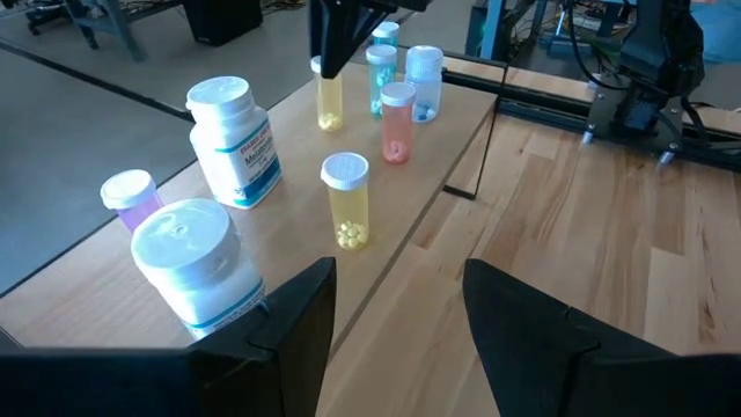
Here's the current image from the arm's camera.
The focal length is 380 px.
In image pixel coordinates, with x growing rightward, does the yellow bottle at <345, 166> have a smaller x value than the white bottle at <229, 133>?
No

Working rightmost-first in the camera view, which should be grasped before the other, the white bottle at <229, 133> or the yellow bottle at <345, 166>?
The yellow bottle

